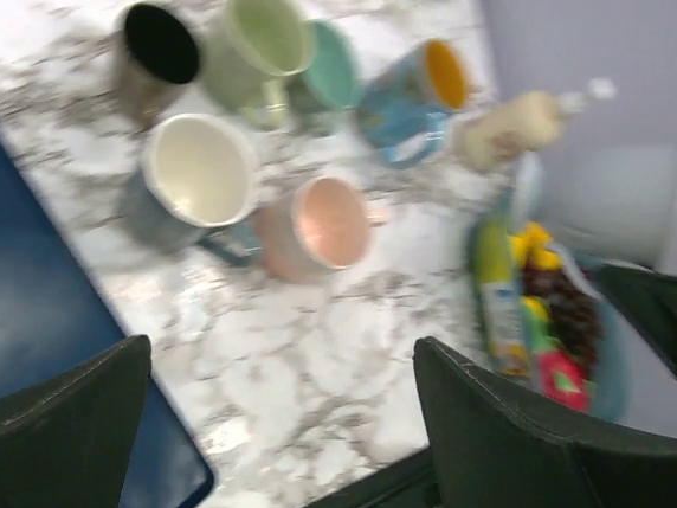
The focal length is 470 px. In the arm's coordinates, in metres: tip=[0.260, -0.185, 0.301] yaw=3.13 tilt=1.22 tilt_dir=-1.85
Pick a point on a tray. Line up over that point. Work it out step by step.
Tray: at (12, 313)
Going straight down, the gripper lands at: (91, 385)
Error right in the image ≈ -0.062 m
Error up in the image ≈ 0.051 m
Image right, in the arm's axes = (cos(yaw), sin(yaw)) = (cos(3.13), sin(3.13)) = (-1.000, 0.012)
Image up, in the arm's axes = (-sin(yaw), cos(yaw)) = (-0.012, -1.000)
Move = error right × image right + error up × image up = -0.062 × (-1.000, 0.012) + 0.051 × (-0.012, -1.000) = (0.061, -0.052) m
New position = tip + move = (0.260, -0.185) + (0.061, -0.052) = (0.321, -0.237) m
Length of the move = √(0.061² + (-0.052)²) = 0.080 m
Lined up already (within 0.02 m)? 0.080 ≥ 0.02, so no
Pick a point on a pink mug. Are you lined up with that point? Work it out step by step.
Pink mug: at (315, 231)
Going straight down, the gripper lands at: (91, 385)
Error right in the image ≈ 0.192 m
Error up in the image ≈ 0.161 m
Image right, in the arm's axes = (cos(yaw), sin(yaw)) = (cos(3.13), sin(3.13)) = (-1.000, 0.012)
Image up, in the arm's axes = (-sin(yaw), cos(yaw)) = (-0.012, -1.000)
Move = error right × image right + error up × image up = 0.192 × (-1.000, 0.012) + 0.161 × (-0.012, -1.000) = (-0.194, -0.159) m
New position = tip + move = (0.260, -0.185) + (-0.194, -0.159) = (0.066, -0.344) m
Length of the move = √((-0.194)² + (-0.159)²) = 0.251 m
Lined up (within 0.02 m)? 0.251 ≥ 0.02, so no
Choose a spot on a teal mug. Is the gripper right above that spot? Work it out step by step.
Teal mug: at (328, 88)
Going straight down, the gripper lands at: (91, 385)
Error right in the image ≈ 0.197 m
Error up in the image ≈ 0.326 m
Image right, in the arm's axes = (cos(yaw), sin(yaw)) = (cos(3.13), sin(3.13)) = (-1.000, 0.012)
Image up, in the arm's axes = (-sin(yaw), cos(yaw)) = (-0.012, -1.000)
Move = error right × image right + error up × image up = 0.197 × (-1.000, 0.012) + 0.326 × (-0.012, -1.000) = (-0.201, -0.324) m
New position = tip + move = (0.260, -0.185) + (-0.201, -0.324) = (0.059, -0.509) m
Length of the move = √((-0.201)² + (-0.324)²) = 0.381 m
Lined up (within 0.02 m)? 0.381 ≥ 0.02, so no
